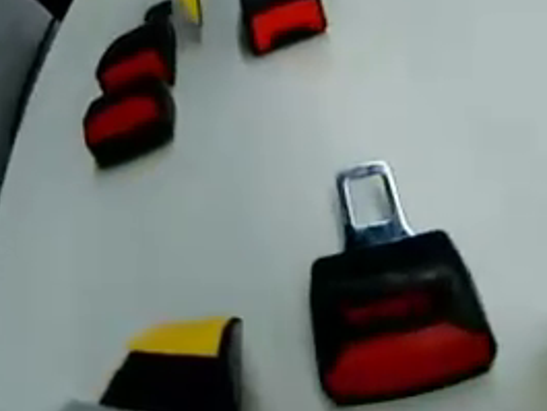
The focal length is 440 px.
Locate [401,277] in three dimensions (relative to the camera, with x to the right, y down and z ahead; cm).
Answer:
(3.4, 2.1, 11.6)

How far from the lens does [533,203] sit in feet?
0.470

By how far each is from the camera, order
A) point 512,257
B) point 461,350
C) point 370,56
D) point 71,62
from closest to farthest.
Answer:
point 461,350
point 512,257
point 370,56
point 71,62

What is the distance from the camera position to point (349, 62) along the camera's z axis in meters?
0.230

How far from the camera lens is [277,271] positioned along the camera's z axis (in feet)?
0.544

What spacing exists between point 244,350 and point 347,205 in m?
0.066

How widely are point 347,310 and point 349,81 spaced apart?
14.2 centimetres

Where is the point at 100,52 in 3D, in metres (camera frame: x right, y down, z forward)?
(-0.161, -0.125, 0.350)

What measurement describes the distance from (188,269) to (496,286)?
11.9 centimetres

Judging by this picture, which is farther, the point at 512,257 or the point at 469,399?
the point at 512,257

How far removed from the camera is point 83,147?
0.263 metres

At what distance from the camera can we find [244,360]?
148mm

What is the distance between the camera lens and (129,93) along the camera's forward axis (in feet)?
0.734

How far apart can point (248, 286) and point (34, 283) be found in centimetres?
12.5

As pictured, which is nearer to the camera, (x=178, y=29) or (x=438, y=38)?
(x=438, y=38)

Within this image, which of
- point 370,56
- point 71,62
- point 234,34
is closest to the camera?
point 370,56

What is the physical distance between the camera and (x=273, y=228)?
0.178 metres

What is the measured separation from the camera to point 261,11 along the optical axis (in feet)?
0.784

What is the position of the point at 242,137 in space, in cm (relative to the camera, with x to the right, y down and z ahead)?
(-1.6, -3.4, 21.9)

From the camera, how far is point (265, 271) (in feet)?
0.548

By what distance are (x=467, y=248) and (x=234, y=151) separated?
0.392ft

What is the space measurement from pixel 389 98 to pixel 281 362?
0.439 feet

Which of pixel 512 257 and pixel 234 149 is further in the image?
pixel 234 149
